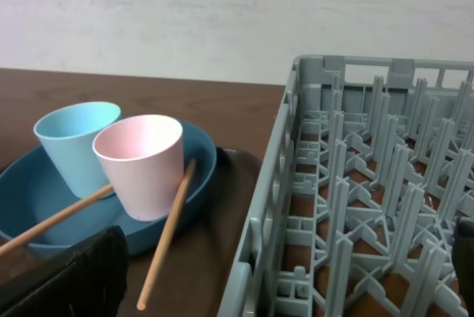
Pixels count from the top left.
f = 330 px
> How far is it, along the gripper's heading, from the fingertips to the cup at (139, 144)?
220 millimeters
> Relative to the hand, does the cup at (139, 144) fall on the left or right?
left
